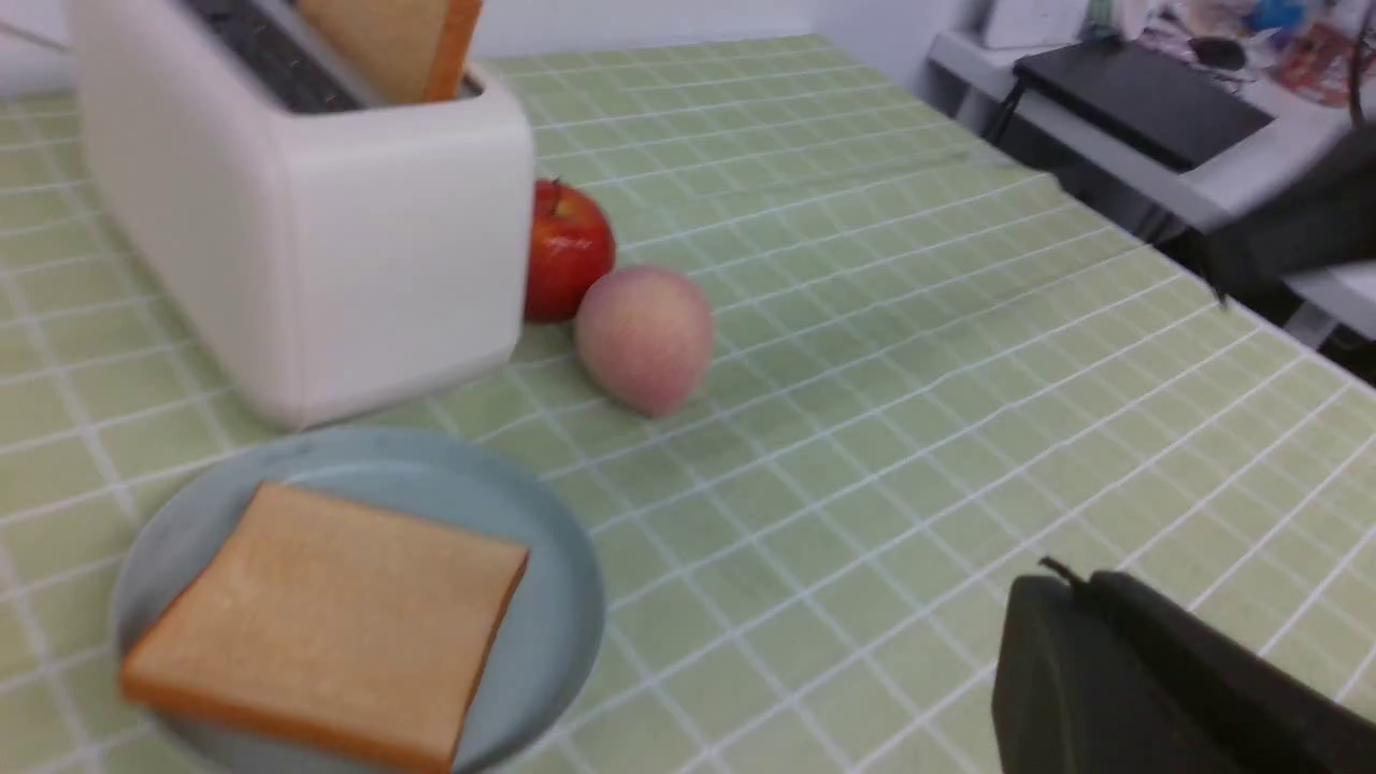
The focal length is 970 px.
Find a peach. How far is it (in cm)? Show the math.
Position in the image: (642, 324)
Edge pixels: (585, 298), (706, 371)
Span in pixels = sqrt((706 - 585)**2 + (371 - 298)**2) = 141 px
Physical span ~ 7.5 cm
Depth = focal length * physical span / span in pixels = 970 * 7.5 / 141 = 51.6 cm
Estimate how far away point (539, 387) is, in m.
0.532
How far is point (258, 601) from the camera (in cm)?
35.9
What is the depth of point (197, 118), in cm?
37.6
